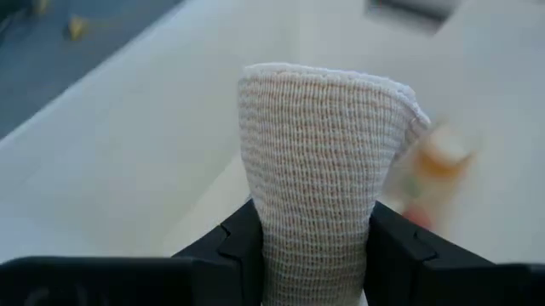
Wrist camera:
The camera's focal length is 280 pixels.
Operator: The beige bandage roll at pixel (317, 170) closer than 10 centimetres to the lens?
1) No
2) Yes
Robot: 2
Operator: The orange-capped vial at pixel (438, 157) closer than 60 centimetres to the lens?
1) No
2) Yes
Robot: 2
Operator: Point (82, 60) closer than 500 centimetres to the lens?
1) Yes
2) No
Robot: 1
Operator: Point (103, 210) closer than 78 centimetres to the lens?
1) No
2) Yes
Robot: 2
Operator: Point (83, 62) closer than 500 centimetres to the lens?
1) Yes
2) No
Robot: 1
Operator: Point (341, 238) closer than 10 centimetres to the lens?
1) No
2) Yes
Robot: 2
